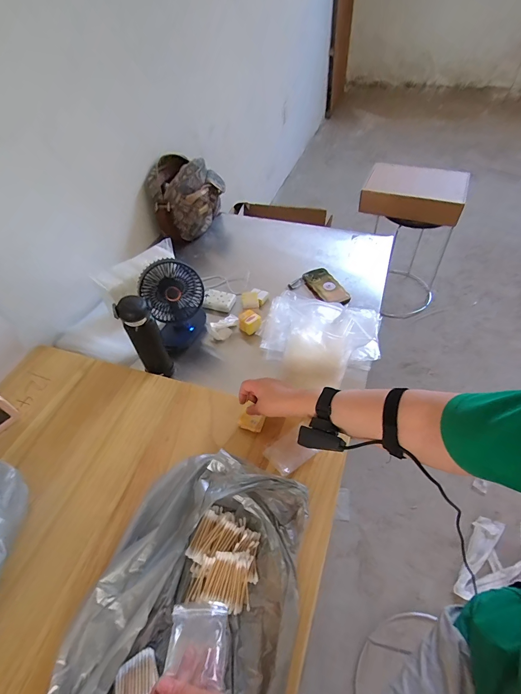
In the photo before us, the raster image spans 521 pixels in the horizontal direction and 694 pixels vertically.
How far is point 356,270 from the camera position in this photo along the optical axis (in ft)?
3.712

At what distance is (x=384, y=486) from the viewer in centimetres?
105.8

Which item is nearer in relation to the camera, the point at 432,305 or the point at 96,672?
the point at 96,672

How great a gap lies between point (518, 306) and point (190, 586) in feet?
6.263

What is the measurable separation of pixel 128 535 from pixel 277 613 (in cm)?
25.3

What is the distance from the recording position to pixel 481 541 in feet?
2.983

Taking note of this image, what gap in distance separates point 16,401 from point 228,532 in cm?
55.9

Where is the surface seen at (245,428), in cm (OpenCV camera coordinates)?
(-2.8, 16.5, 65.4)

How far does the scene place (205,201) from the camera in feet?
3.921

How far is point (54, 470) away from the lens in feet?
2.108

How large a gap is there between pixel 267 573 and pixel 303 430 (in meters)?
0.229

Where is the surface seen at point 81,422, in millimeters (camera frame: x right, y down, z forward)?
(-368, 162, 701)

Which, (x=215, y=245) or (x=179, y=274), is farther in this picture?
(x=215, y=245)

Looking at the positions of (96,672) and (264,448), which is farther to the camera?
(264,448)

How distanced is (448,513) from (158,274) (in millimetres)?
1113

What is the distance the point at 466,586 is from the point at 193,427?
34.87 inches

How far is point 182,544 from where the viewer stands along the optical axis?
0.478 meters

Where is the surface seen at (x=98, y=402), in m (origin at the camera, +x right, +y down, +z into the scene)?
(-0.343, 0.124, 0.726)

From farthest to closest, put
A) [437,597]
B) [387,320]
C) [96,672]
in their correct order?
[387,320]
[437,597]
[96,672]

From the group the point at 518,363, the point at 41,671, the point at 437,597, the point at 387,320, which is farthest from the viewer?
the point at 387,320

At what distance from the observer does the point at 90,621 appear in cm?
43.0

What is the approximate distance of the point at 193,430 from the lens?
2.174 ft

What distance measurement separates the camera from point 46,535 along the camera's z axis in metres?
0.566
